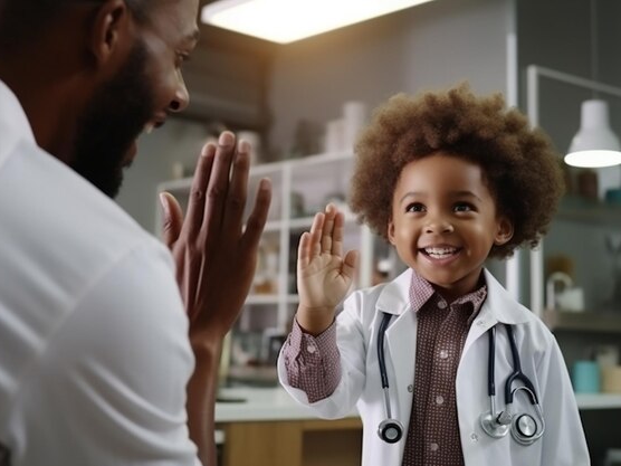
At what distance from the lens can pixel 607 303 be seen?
10.5 feet

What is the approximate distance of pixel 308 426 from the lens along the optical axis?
174 cm

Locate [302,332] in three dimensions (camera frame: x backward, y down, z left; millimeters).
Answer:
(-1070, 123, 10)

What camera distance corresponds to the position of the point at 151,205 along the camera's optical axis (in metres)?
4.88

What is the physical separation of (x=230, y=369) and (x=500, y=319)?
133 inches

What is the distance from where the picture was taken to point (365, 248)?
367 centimetres

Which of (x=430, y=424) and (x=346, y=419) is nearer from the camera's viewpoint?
(x=430, y=424)

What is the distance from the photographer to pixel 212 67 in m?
4.86

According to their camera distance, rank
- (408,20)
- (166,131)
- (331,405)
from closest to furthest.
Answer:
(331,405)
(408,20)
(166,131)

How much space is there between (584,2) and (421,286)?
2457 mm

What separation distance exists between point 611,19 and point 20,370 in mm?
3166

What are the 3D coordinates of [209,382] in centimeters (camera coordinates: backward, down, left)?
(-75, 13, 9)

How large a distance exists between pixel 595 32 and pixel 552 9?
19 cm

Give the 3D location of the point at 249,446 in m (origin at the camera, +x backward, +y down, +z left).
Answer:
(-1.65, 0.41, 0.12)

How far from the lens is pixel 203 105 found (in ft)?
15.7

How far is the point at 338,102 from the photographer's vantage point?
4385 millimetres

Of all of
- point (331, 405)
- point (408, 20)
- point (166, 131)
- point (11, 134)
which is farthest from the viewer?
point (166, 131)

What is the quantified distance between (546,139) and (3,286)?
0.93 m

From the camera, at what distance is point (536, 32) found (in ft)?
10.5

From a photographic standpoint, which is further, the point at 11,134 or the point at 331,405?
the point at 331,405

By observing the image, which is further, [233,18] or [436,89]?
[233,18]

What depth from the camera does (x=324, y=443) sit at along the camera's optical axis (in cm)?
182

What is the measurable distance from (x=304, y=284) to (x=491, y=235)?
28 centimetres
